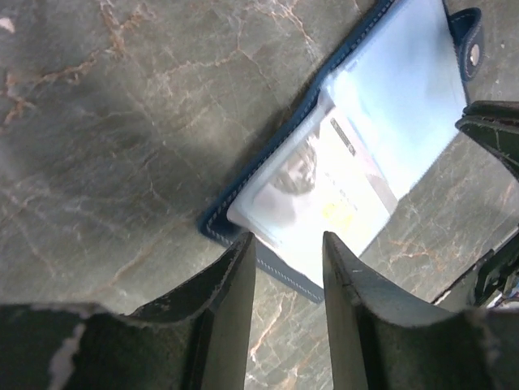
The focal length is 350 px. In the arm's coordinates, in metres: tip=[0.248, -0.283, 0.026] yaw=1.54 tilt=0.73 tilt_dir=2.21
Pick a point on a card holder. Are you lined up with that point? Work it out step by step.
Card holder: pixel (402, 18)
Spot straight below the gripper: (279, 232)
Offset right in the image ~ 0.066 m
Offset up in the image ~ 0.085 m
Image right, in the arm's axes = (cos(yaw), sin(yaw)) = (cos(1.54), sin(1.54)) = (0.031, 1.000)
Image up, in the arm's axes = (-sin(yaw), cos(yaw)) = (-1.000, 0.031)
Move = offset right * image right + offset up * image up = 0.066 * (0.031, 1.000) + 0.085 * (-1.000, 0.031) = (-0.083, 0.069) m
Target = tip + move = (0.248, -0.283) + (-0.083, 0.069) = (0.165, -0.214) m
Length of the move = sqrt((-0.083)**2 + 0.069**2) = 0.108 m
Lined up (within 0.02 m)? 0.108 >= 0.02, so no
